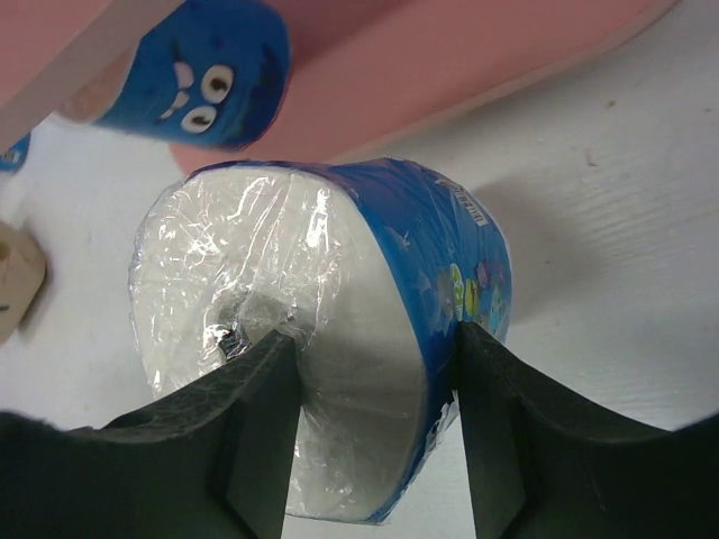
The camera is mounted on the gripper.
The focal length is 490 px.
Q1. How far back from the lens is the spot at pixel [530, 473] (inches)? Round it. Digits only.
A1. 3

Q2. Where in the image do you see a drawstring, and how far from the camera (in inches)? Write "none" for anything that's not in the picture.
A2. none

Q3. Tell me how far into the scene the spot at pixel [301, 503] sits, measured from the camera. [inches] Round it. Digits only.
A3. 6

